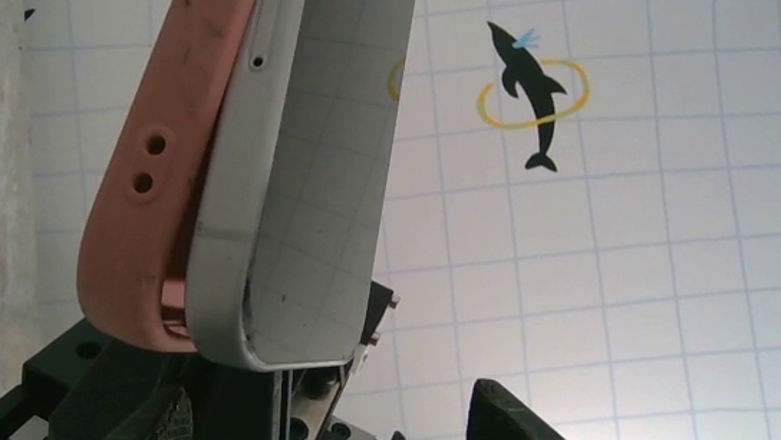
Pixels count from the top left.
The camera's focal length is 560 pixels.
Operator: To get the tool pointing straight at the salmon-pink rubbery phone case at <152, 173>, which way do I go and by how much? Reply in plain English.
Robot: Move 2.0 centimeters to the left and 4.9 centimeters up to align with the salmon-pink rubbery phone case at <152, 173>.
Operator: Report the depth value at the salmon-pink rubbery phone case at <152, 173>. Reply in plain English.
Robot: 6.3 centimeters or so.
